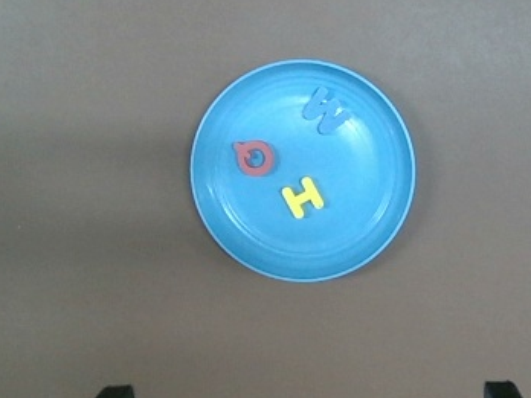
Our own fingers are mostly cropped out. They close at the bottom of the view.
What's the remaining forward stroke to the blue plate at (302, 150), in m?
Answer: 0.379 meters.
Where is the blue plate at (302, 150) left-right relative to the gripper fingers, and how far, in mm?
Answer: Left 29 millimeters.
